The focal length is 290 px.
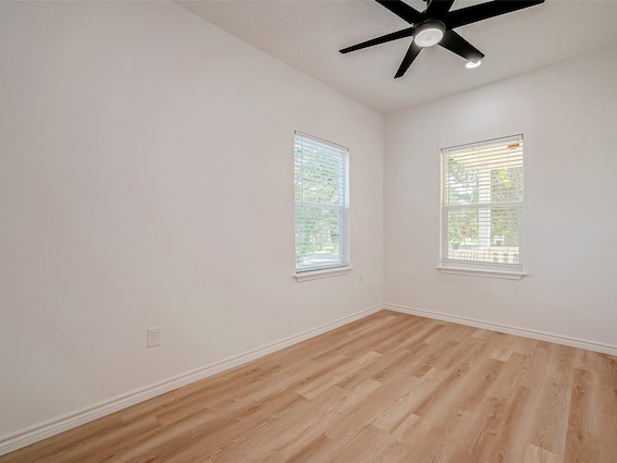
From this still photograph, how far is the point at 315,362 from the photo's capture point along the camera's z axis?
2572 millimetres

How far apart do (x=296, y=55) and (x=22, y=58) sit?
1.99m

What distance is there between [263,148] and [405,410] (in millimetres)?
2325

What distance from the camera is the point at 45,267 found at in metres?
1.65

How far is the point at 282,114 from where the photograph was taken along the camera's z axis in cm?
288

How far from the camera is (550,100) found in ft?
9.73

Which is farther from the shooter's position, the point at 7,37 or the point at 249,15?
the point at 249,15

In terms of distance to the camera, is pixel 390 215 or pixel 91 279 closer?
pixel 91 279

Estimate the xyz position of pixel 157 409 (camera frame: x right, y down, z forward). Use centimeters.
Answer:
(-97, 114, 191)

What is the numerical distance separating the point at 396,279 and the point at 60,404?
11.9 feet

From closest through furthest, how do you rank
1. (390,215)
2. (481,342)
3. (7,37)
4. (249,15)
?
(7,37) → (249,15) → (481,342) → (390,215)

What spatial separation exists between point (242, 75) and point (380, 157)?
230 cm

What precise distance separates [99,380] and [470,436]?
221 cm

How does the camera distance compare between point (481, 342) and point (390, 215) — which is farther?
point (390, 215)

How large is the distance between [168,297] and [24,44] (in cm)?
164

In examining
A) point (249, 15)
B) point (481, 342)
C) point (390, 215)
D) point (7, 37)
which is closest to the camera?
point (7, 37)

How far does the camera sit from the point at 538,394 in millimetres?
2022

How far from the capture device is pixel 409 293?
4024 mm

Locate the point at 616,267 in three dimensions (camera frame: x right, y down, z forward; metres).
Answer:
(2.83, 0.33, 2.66)

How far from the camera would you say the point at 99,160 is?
1.83 m

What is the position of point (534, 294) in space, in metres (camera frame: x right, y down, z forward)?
(2.40, 0.67, 3.08)

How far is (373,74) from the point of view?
3111mm

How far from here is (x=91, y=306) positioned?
5.90 feet
